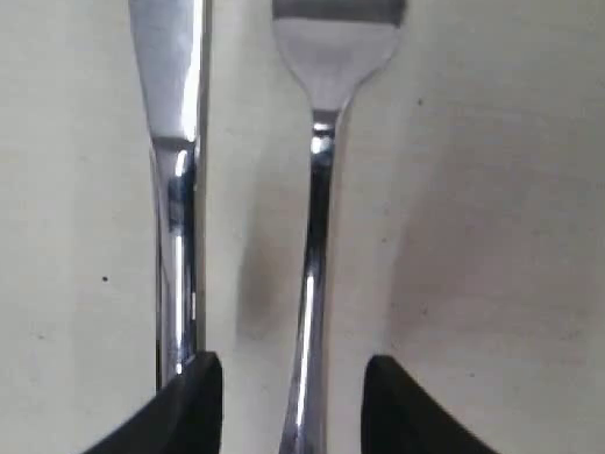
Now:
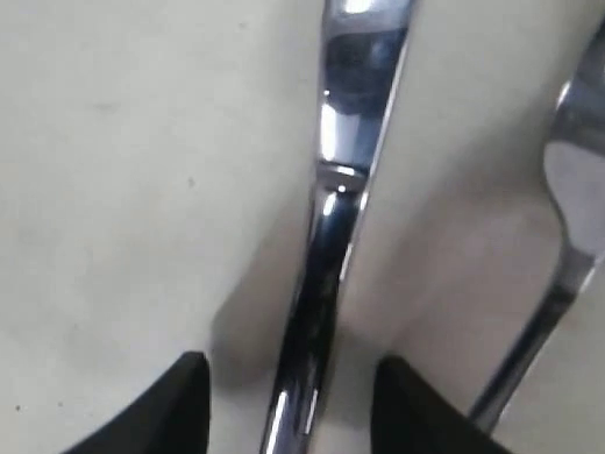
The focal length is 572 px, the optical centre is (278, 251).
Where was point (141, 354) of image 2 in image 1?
[2, 350]
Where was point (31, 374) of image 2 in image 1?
out of view
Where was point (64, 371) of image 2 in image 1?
out of view
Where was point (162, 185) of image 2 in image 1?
out of view
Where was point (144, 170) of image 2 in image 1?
out of view
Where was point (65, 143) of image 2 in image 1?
out of view
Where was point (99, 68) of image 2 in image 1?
out of view
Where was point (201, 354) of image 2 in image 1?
on the gripper
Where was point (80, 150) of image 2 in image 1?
out of view
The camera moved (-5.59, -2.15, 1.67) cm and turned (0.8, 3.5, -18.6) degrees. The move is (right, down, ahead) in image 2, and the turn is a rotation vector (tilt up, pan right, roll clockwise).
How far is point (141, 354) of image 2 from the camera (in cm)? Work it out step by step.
Same point in image 1: (2, 350)
Lens distortion: small
Corrected for the turn = (2, 350) rotated by (-0.8, -3.5, 18.6) degrees = (-62, 259)
Parallax in x = -62 − 141 = -203 px
Pixels from centre = -62 − 278 = -340 px
Depth = (focal length × move right − pixels from centre × move ahead) / parallax = (572 × (-5.59) − (-340) × 1.67) / (-203) = (-3197.48 − (-567.8)) / (-203) = -2629.68 / (-203) = 13.0 cm
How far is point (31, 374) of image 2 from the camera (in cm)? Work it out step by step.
Same point in image 1: out of view, so can't triangulate
Depth ≈ 14.0 cm
